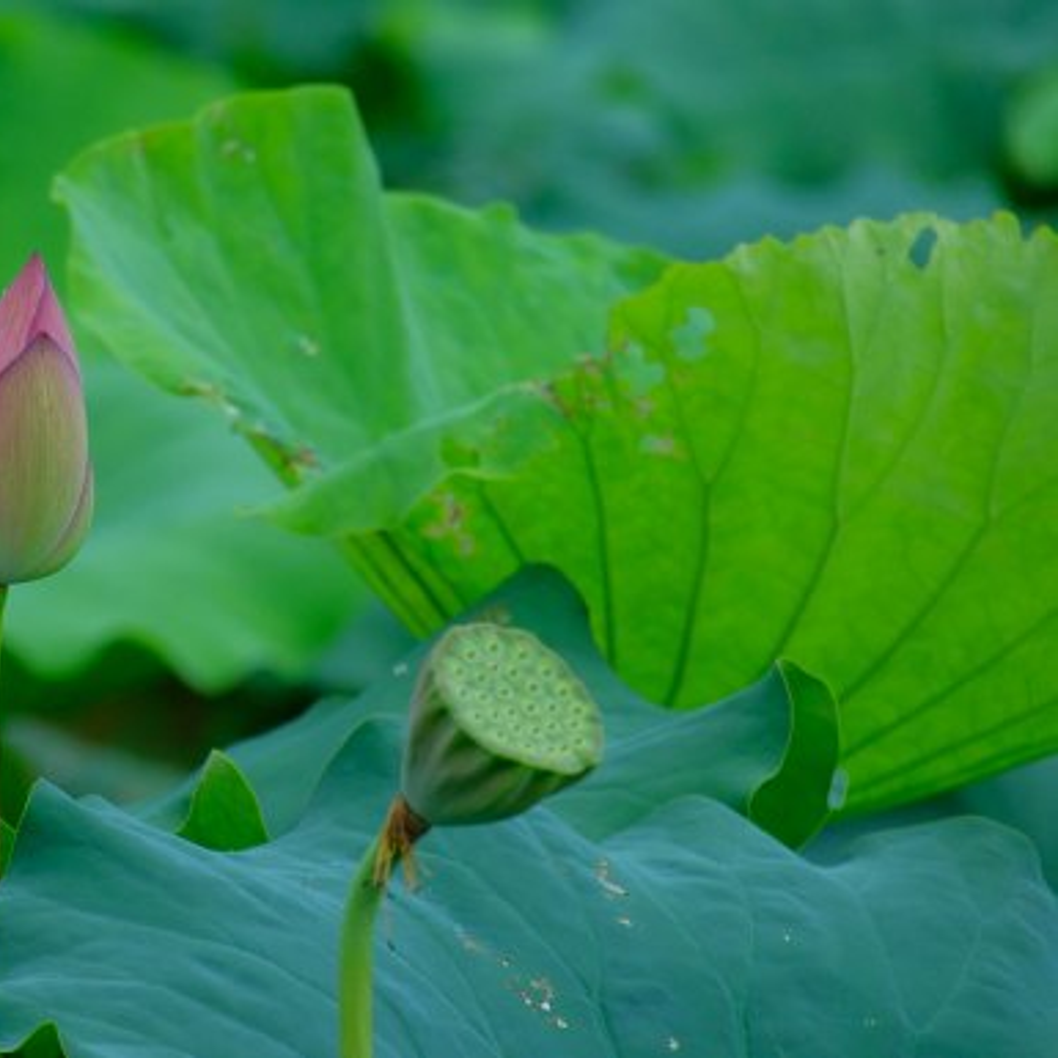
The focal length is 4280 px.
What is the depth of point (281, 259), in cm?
220.3
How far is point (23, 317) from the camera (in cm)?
171.1
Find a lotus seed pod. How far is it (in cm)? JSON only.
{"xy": [496, 726], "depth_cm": 146.5}
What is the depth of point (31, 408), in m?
1.696
